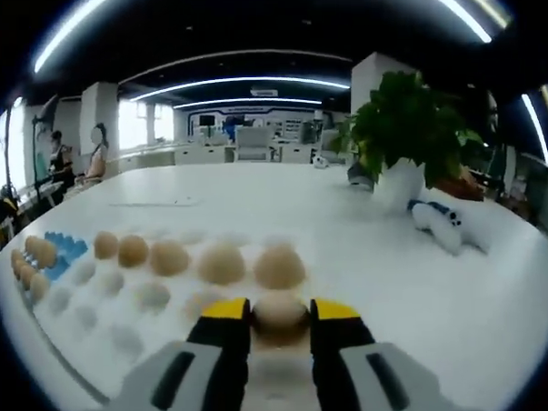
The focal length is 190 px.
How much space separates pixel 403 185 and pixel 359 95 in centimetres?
336.2

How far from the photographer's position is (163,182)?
1.960ft

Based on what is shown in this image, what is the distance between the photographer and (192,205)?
38.6cm

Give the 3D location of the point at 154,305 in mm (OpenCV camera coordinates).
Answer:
(-93, 75, 111)

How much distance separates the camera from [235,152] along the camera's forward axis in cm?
240.9

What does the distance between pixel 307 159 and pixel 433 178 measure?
2.240 meters

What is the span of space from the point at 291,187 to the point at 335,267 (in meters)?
0.337

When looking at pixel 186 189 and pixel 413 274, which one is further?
pixel 186 189

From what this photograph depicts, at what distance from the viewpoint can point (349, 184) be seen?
23.43 inches

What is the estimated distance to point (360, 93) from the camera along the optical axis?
2747mm

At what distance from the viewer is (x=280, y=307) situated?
0.100 m

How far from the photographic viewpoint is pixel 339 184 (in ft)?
1.909

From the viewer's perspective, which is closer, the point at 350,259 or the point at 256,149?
the point at 350,259

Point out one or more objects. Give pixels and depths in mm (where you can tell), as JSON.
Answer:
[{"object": "egg", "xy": [278, 310], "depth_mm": 97}, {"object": "white tray", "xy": [124, 337]}]

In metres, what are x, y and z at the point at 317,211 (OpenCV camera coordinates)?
(0.086, 0.012, 0.369)

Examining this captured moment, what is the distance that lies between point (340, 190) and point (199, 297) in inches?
18.67

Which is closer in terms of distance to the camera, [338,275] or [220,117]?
[338,275]

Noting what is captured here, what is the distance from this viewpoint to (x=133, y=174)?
79.8 cm
